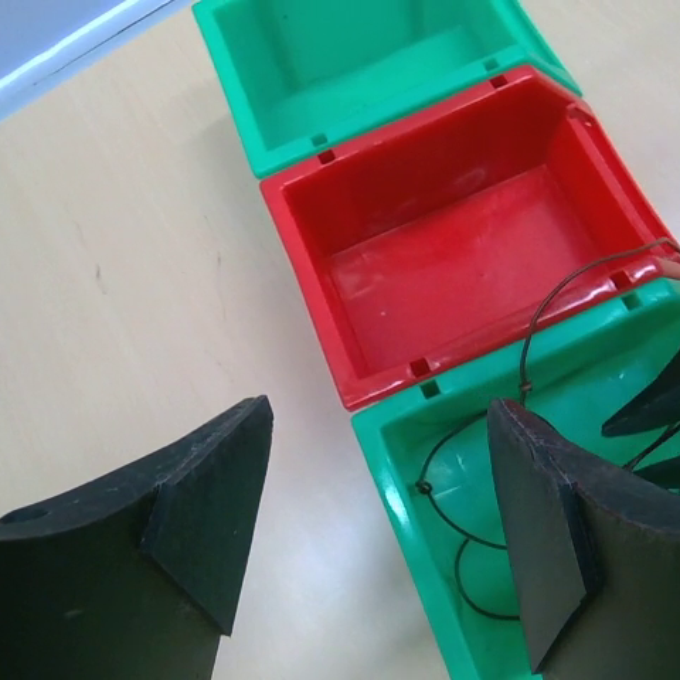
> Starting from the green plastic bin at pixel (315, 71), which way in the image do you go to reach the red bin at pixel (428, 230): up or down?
down
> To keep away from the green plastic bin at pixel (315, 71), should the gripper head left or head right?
right
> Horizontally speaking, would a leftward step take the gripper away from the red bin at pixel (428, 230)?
Yes.
